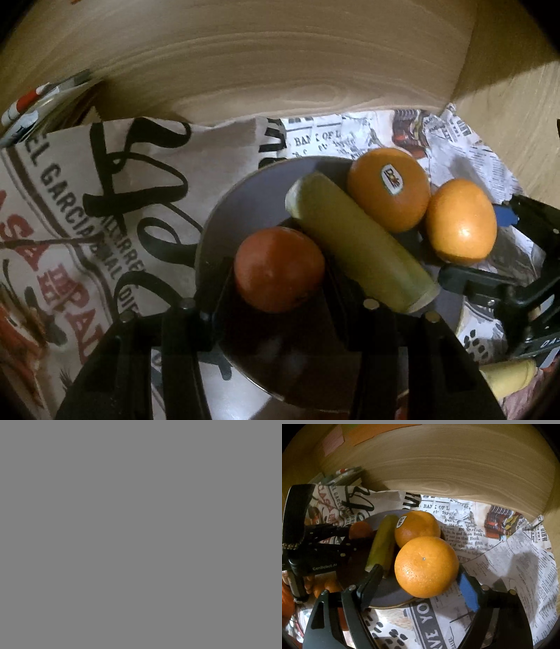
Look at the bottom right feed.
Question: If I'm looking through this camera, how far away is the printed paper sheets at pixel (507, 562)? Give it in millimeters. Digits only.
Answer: 137

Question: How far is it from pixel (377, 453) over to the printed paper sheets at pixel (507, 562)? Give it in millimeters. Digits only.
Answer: 365

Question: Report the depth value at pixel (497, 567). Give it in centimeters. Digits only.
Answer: 13.5

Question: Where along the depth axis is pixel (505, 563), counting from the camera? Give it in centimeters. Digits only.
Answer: 13.7

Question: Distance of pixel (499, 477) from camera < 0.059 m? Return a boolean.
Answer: false

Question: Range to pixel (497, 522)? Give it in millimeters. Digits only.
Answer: 195

